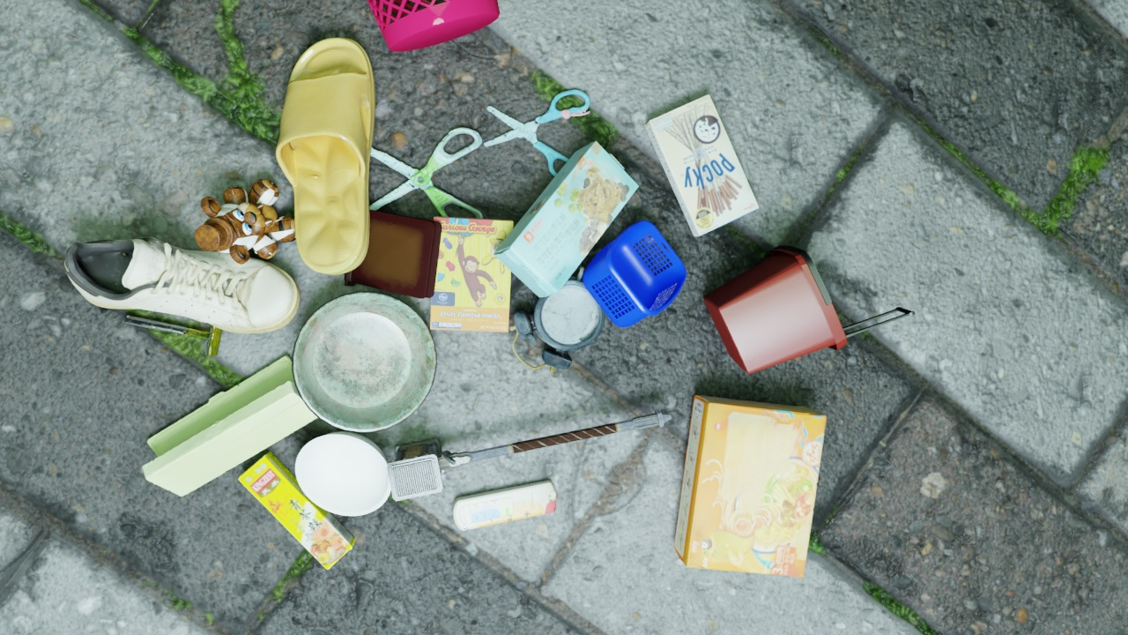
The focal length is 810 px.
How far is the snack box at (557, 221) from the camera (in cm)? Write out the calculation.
Edge pixels: (616, 159), (520, 280)
True size across the line of sight ≈ 17.3 cm
Size in pixels = sqrt((616 - 520)^2 + (280 - 159)^2) = 154 px
Distance from the camera = focal length * true size / size in pixels = 810 * 17.3 / 154 = 91.0 cm
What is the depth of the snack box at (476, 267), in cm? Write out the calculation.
Edge pixels: (471, 218), (471, 331)
True size across the line of sight ≈ 12.9 cm
Size in pixels = 331 - 218 = 113 px
Distance from the camera = focal length * true size / size in pixels = 810 * 12.9 / 113 = 92.5 cm
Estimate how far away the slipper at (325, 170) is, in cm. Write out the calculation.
Edge pixels: (331, 38), (321, 274)
True size across the line of sight ≈ 25.7 cm
Size in pixels = sqrt((331 - 321)^2 + (274 - 38)^2) = 236 px
Distance from the camera = focal length * true size / size in pixels = 810 * 25.7 / 236 = 88.2 cm
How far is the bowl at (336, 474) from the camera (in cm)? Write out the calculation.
Edge pixels: (295, 474), (389, 474)
True size across the line of sight ≈ 10.8 cm
Size in pixels = 389 - 295 = 94 px
Distance from the camera = focal length * true size / size in pixels = 810 * 10.8 / 94 = 93.1 cm
